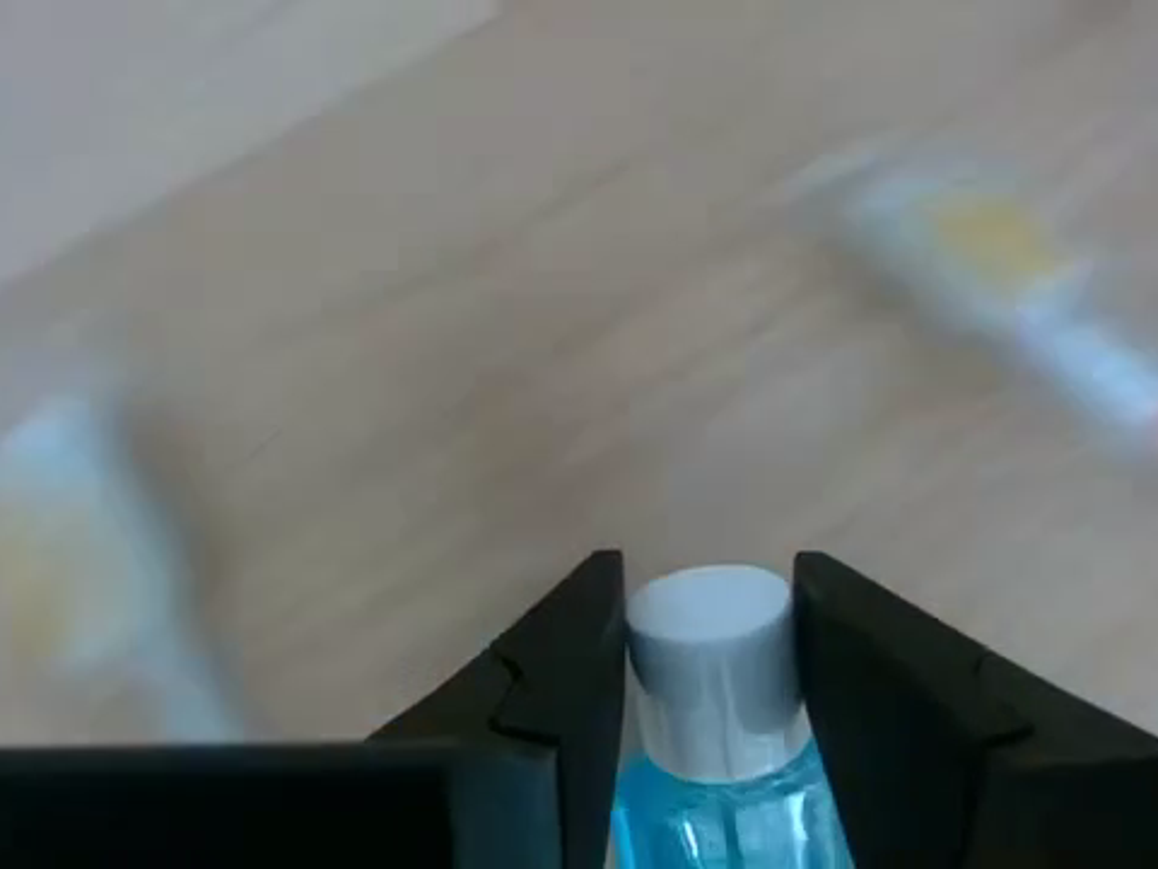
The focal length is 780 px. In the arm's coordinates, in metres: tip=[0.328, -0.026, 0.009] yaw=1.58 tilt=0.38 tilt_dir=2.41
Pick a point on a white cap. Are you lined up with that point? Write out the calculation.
White cap: at (708, 633)
Spot straight below the gripper: (708, 578)
Error right in the picture ≈ -0.006 m
Error up in the picture ≈ -0.003 m
Picture right, in the arm's axes = (cos(yaw), sin(yaw)) = (cos(1.58), sin(1.58)) = (-0.009, 1.000)
Picture up, in the arm's axes = (-sin(yaw), cos(yaw)) = (-1.000, -0.009)
Move = error right × picture right + error up × picture up = -0.006 × (-0.009, 1.000) + (-0.003) × (-1.000, -0.009) = (0.003, -0.006) m
Target = tip + move = (0.328, -0.026) + (0.003, -0.006) = (0.331, -0.032) m
Distance to move = √(0.003² + (-0.006)²) = 0.007 m
Lined up (within 0.02 m)? 0.007 < 0.02, so yes
